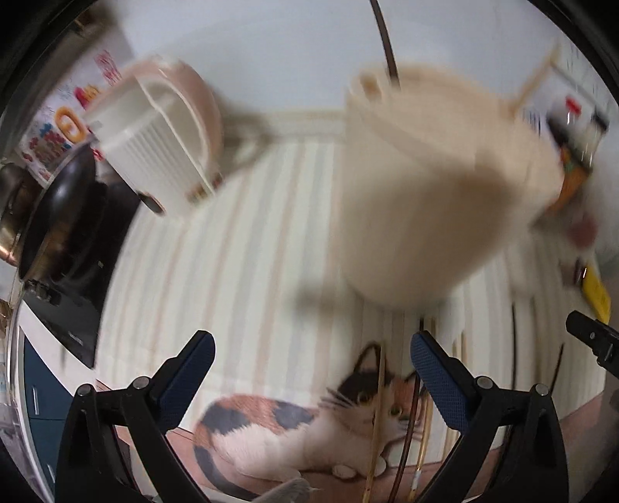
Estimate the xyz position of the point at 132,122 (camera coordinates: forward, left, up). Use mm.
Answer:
(176, 206, 160)

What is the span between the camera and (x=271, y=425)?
213 millimetres

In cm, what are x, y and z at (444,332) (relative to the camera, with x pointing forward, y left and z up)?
(23.5, -15.3, -8.1)

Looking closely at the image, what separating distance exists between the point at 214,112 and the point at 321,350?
0.964 feet

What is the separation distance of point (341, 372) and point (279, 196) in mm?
244

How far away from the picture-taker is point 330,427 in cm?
20.8

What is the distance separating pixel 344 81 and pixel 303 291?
1.004 ft

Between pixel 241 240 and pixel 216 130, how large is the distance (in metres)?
0.15

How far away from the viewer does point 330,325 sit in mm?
253

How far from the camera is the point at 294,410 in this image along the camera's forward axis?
0.719 ft

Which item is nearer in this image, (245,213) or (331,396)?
(331,396)

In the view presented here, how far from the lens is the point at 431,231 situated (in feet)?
0.37

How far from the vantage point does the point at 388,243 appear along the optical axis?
14.5 cm

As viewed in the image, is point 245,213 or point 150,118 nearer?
point 150,118

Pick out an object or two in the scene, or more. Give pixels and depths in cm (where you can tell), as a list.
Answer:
- white tiled wall (294, 50)
- cream striped mat (232, 271): 28.8 cm
- printed calico cat (279, 430): 21.0 cm

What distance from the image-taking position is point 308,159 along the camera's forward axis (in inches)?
13.90

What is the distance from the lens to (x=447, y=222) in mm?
100

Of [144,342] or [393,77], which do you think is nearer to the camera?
[393,77]
